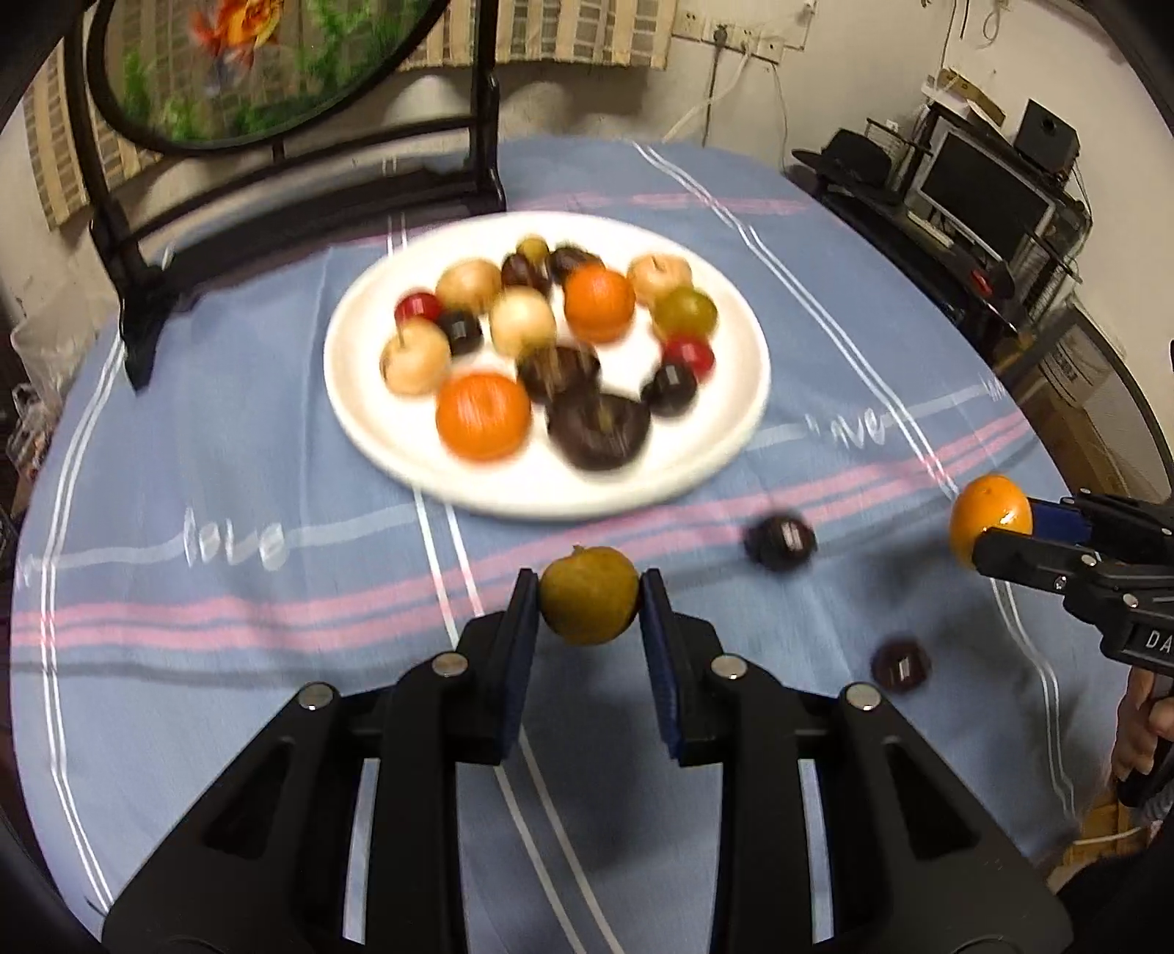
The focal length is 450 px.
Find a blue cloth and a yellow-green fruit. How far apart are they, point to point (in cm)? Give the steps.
Blue cloth: pixel (221, 661), depth ≈ 14.0 cm
Yellow-green fruit: pixel (589, 604), depth ≈ 11.0 cm
Gap across the image ≈ 17.6 cm
Depth gap = 14.0 - 11.0 = 3.0 cm
Total distance = √(gap across the image² + depth gap²) = √(17.6² + 3.0²) = 17.9 cm
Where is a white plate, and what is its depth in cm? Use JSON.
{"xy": [367, 434], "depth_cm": 18.5}
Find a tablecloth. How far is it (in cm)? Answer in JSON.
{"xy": [221, 470], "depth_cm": 19.5}
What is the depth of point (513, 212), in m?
0.357
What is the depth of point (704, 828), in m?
0.135
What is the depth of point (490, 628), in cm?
9.7
